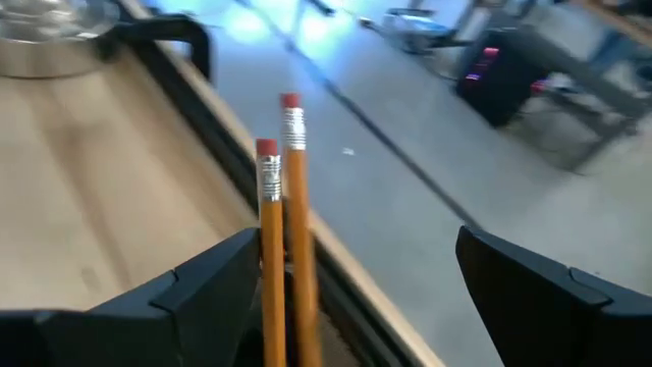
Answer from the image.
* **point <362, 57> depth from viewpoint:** 7.8 ft
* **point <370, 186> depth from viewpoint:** 5.1 ft
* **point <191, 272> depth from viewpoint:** 0.2 ft
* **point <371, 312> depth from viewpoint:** 0.7 ft
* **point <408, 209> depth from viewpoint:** 5.1 ft
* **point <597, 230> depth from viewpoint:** 6.4 ft
